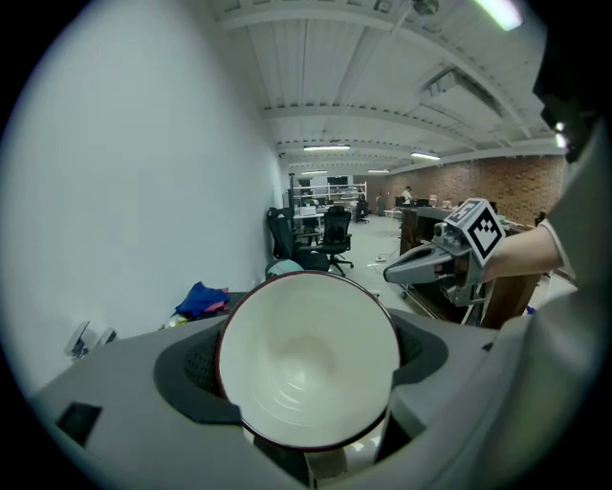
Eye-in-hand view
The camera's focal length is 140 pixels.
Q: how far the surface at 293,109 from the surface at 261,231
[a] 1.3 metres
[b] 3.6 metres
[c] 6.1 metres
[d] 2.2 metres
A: [d] 2.2 metres
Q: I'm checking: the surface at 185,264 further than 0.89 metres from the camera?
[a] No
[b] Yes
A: [a] No
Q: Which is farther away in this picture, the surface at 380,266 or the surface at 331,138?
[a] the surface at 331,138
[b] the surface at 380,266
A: [a] the surface at 331,138
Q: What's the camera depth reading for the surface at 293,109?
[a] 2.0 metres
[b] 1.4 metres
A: [a] 2.0 metres
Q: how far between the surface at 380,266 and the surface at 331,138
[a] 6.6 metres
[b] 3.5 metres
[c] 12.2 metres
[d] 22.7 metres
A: [b] 3.5 metres
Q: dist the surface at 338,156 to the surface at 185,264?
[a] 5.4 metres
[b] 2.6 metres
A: [a] 5.4 metres
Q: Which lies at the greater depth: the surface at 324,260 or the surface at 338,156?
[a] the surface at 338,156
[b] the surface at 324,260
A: [a] the surface at 338,156
